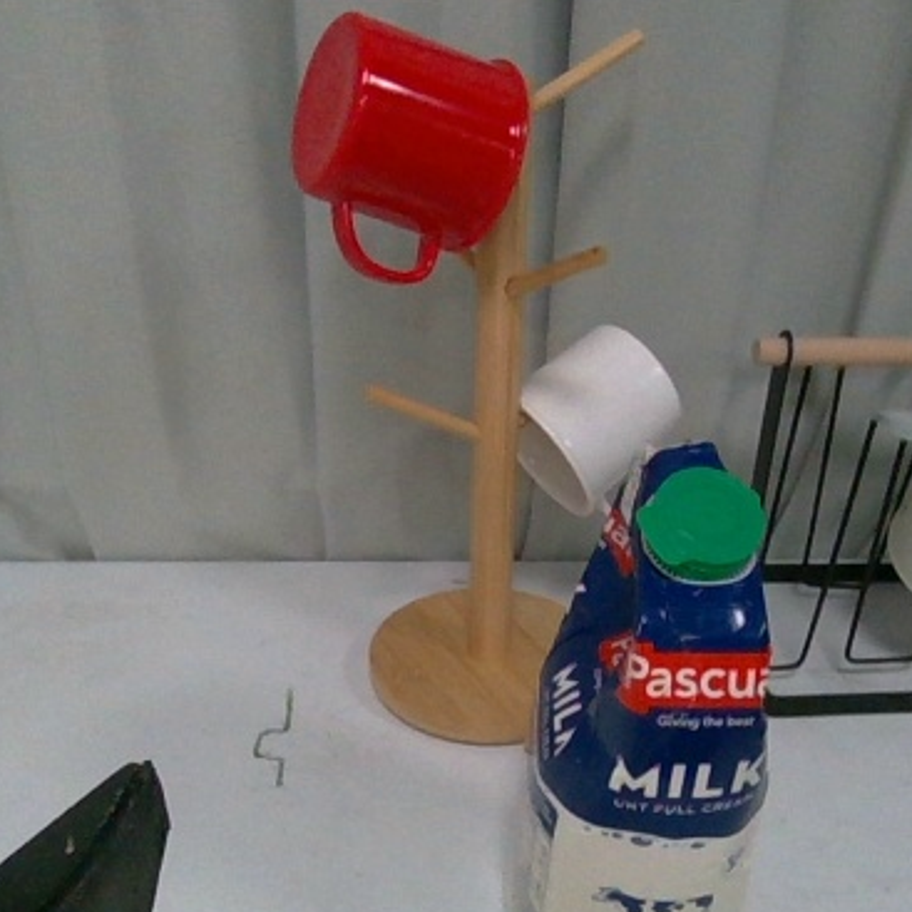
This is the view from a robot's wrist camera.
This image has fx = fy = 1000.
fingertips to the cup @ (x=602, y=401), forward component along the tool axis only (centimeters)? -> 36.1 centimetres
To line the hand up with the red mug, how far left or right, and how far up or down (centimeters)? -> left: 2.8 centimetres, up: 2.6 centimetres
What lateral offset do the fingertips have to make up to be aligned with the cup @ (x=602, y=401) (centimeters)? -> right: 5.6 centimetres
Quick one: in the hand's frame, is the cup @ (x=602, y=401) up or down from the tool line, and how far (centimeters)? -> down: 9.6 centimetres
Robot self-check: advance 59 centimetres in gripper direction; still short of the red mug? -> nope
